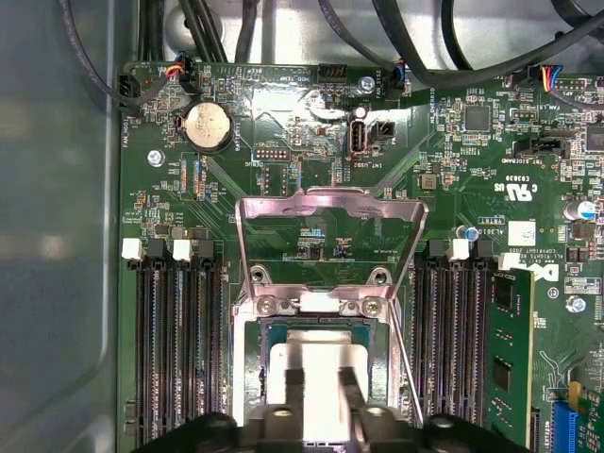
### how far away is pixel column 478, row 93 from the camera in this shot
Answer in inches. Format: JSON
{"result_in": 6.8}

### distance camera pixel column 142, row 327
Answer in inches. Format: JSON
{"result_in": 6.5}

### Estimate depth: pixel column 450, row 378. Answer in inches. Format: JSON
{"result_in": 6.6}

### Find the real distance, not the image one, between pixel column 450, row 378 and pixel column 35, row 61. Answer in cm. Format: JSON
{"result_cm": 20.0}

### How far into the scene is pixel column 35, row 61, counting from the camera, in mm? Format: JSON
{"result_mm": 116}

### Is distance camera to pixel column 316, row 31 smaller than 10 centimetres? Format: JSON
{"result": false}

